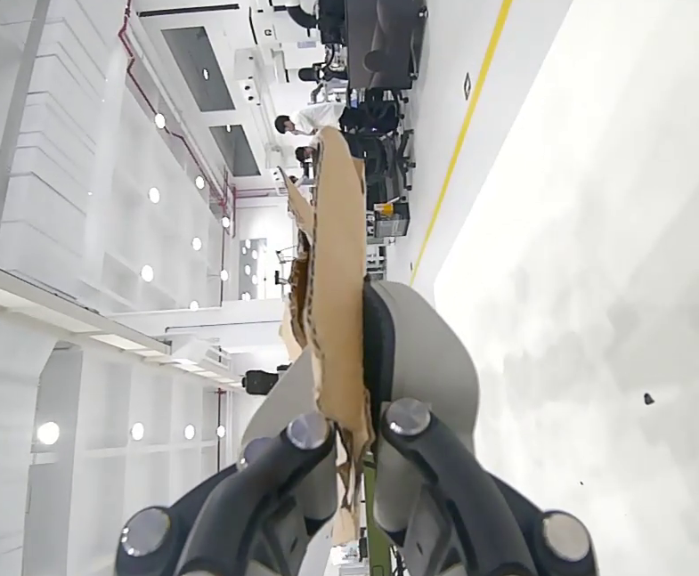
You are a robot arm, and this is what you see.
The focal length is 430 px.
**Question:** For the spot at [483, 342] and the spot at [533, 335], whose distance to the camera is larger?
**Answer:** The spot at [483, 342] is further.

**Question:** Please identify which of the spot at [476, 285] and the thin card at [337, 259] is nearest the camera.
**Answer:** That would be the thin card at [337, 259].

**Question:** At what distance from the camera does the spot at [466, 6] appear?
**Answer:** The spot at [466, 6] sits about 2113 millimeters away.

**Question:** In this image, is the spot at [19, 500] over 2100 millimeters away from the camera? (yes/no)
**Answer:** yes

